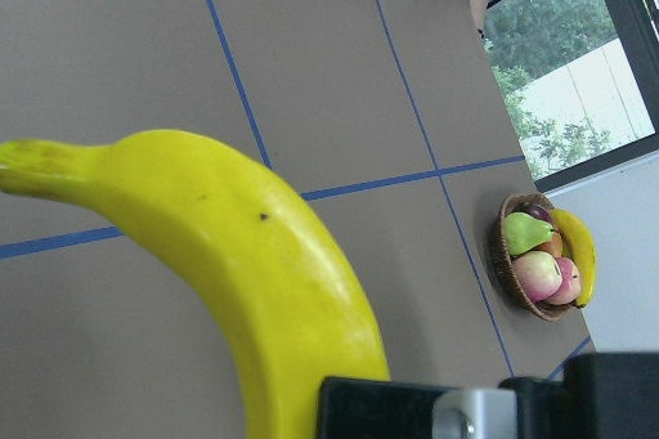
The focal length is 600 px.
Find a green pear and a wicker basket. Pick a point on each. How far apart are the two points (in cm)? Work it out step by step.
Green pear: at (524, 232), depth ≈ 98.2 cm
Wicker basket: at (501, 259), depth ≈ 99.5 cm
Offset in the image plane ≈ 5.5 cm
Depth offset = 99.5 - 98.2 = 1.3 cm
Straight-line distance = √(offset in the image plane² + depth offset²) = √(5.5² + 1.3²) = 5.7 cm
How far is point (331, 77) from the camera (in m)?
0.817
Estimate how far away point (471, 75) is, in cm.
115.2
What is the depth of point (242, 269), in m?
0.157
